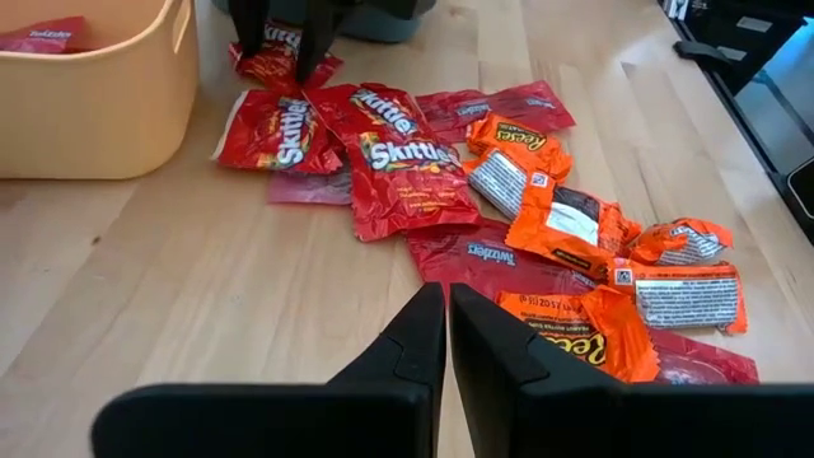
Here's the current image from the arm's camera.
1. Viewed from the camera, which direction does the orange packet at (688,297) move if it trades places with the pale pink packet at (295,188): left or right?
left
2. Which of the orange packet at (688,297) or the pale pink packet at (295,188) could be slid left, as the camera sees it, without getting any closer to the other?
the pale pink packet
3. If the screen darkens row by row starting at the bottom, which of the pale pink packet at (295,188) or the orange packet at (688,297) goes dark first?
the orange packet
